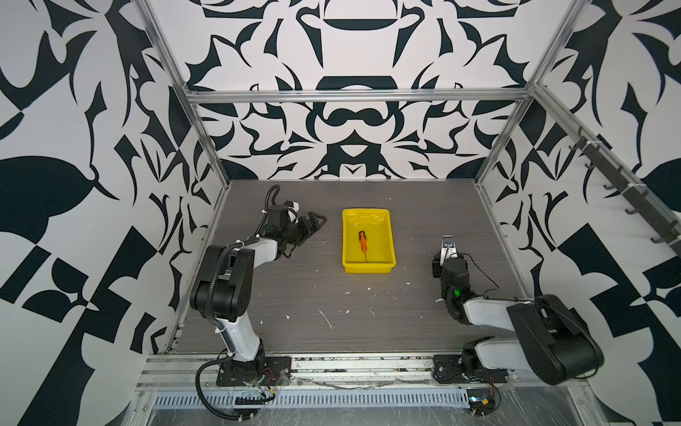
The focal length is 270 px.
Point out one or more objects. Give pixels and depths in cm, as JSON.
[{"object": "orange handled screwdriver", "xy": [362, 234], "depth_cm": 102.4}, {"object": "white slotted cable duct", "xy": [175, 399], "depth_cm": 71.6}, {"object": "green circuit board", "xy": [480, 400], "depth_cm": 72.0}, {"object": "yellow plastic bin", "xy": [376, 223], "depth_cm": 108.1}]
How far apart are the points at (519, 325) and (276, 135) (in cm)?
99.1
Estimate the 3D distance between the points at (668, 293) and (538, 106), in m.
0.60
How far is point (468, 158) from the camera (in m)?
1.19
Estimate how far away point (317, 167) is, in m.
1.23
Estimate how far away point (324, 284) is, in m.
0.92
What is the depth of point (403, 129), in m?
1.09
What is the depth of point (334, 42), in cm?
83.3
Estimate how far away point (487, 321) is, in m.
0.60
